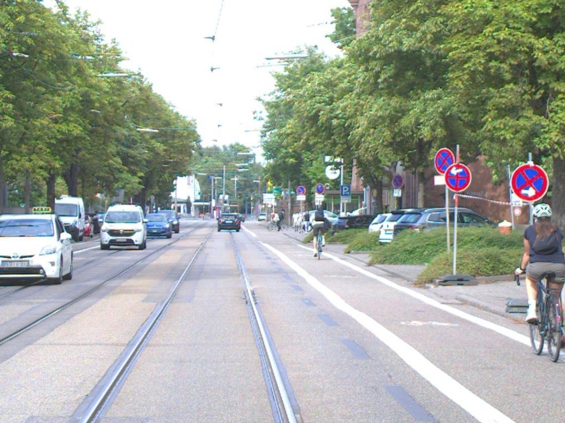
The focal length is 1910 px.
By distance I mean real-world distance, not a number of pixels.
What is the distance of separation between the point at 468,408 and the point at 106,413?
9.65ft

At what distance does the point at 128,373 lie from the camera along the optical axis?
17.8 metres

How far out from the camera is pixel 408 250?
56.3 m

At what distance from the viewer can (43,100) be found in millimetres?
79358

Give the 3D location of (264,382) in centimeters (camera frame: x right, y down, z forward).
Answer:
(-16, 150, 1680)

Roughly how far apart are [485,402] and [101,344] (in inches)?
279

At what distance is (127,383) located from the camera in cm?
1683

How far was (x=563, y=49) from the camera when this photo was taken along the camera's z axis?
41977mm

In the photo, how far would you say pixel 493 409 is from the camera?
15.1m

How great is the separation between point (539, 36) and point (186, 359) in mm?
23341

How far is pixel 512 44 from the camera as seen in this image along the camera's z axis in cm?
4187

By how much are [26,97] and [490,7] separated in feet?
105

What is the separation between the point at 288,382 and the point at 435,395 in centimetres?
160

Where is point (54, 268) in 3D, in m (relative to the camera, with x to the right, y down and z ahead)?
(-4.77, 1.19, 39.79)

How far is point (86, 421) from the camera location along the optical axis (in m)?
13.9

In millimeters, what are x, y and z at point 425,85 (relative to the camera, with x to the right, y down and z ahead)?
(5437, -4786, 73097)

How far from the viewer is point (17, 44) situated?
192 ft
